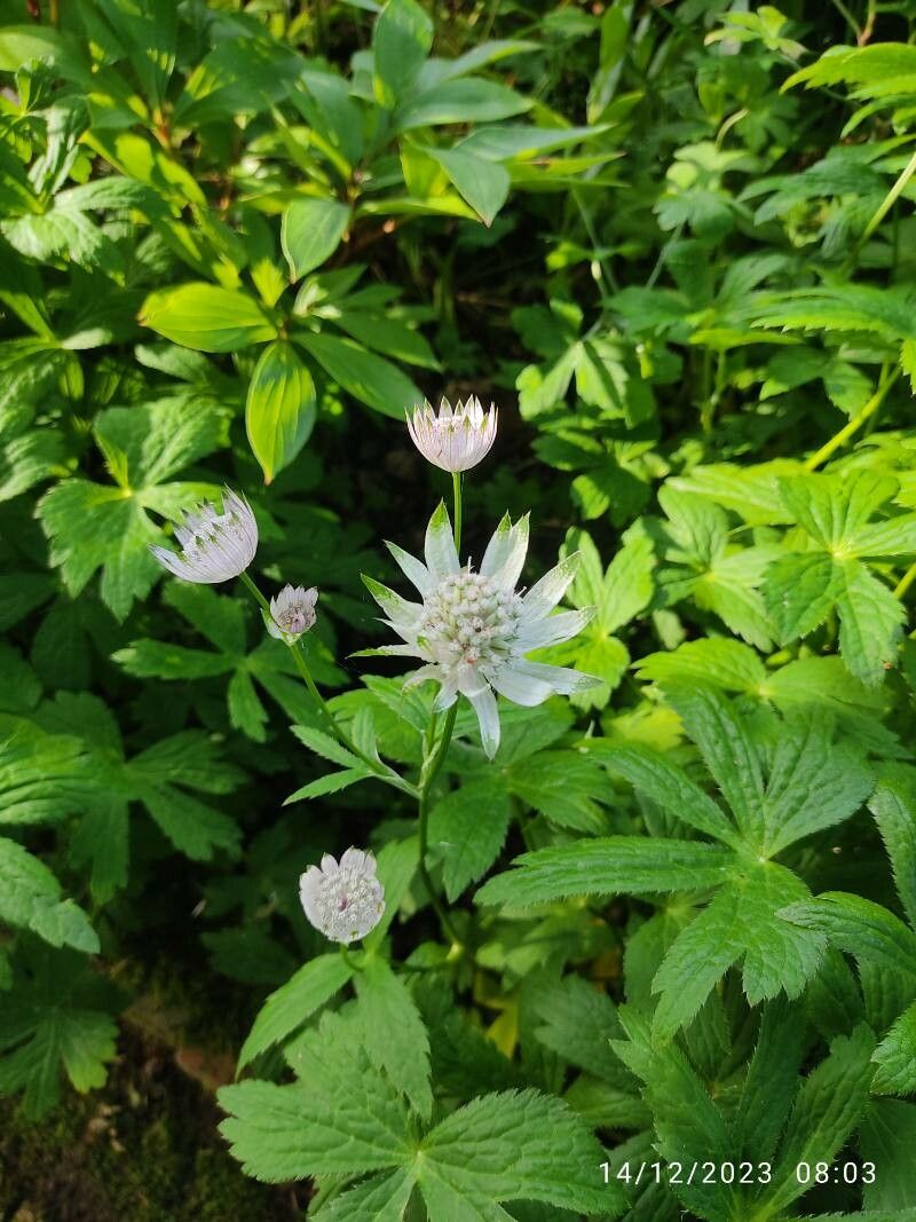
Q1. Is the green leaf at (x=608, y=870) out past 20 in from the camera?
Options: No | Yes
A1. No

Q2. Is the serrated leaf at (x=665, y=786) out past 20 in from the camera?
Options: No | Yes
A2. No

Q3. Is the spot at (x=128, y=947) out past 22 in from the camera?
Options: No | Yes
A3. No

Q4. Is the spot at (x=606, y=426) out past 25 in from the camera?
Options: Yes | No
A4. No

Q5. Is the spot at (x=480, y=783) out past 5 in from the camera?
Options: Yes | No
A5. Yes

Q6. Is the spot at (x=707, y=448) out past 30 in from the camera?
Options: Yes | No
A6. No

